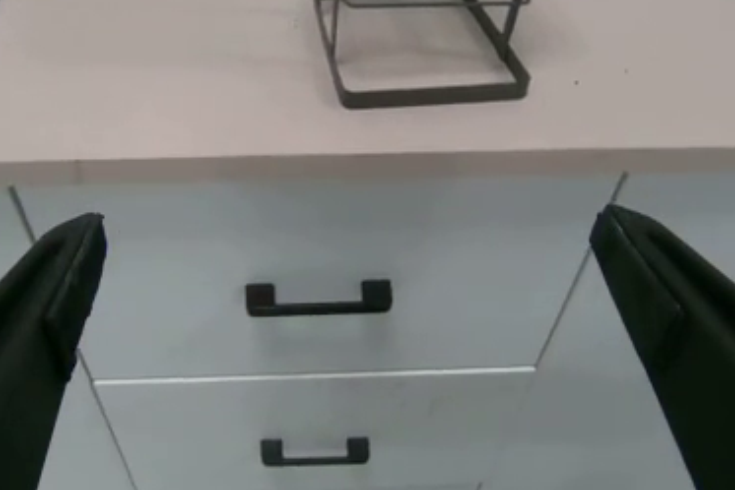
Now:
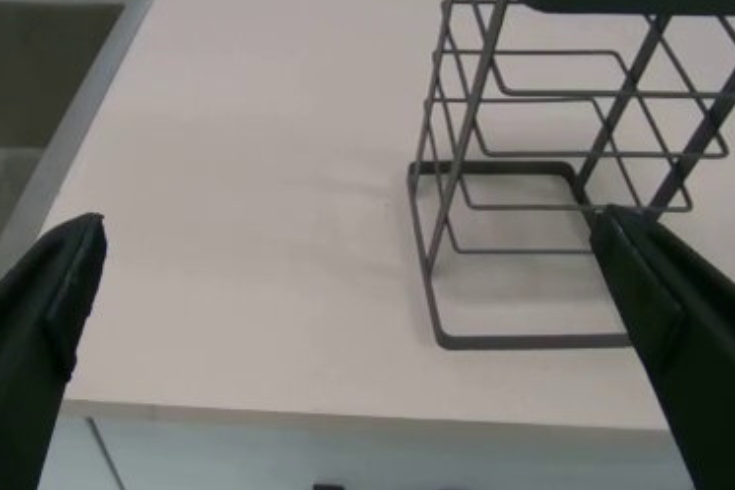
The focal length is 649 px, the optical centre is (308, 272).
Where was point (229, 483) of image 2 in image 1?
[164, 286]
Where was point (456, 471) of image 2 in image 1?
[376, 254]
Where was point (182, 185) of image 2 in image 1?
[98, 18]
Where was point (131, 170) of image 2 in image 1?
[47, 10]
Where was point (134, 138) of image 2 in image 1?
out of view
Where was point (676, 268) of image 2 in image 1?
on the gripper
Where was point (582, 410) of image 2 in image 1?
[473, 140]
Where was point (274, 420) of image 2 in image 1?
[192, 166]
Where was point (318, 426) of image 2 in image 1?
[233, 169]
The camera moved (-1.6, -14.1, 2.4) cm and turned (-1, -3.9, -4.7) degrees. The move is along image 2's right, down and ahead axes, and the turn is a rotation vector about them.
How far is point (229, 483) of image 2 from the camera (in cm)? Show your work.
In image 1: (164, 286)
Lens distortion: small
With the camera's turn undone = (164, 286) rotated by (1, 3.9, 4.7) degrees = (210, 265)
Disparity in y = 265 - 483 = -218 px
Pixels from centre = 265 - 272 = -7 px
Depth = (focal length * move down - pixels from centre * move ahead) / disparity = (649 * (-14.1) - (-7) * 2.4) / (-218) = (-9150.9 - (-16.8)) / (-218) = -9134.1 / (-218) = 41.9 cm
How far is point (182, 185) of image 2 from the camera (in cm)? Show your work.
In image 1: (98, 18)
Lens distortion: small
With the camera's turn undone = (98, 18) rotated by (1, 3.9, 4.7) degrees = (166, -5)
Disparity in y = -5 - 185 = -190 px
Pixels from centre = -5 - 272 = -277 px
Depth = (focal length * move down - pixels from centre * move ahead) / disparity = (649 * (-14.1) - (-277) * 2.4) / (-190) = (-9150.9 - (-664.8)) / (-190) = -8486.1 / (-190) = 44.7 cm
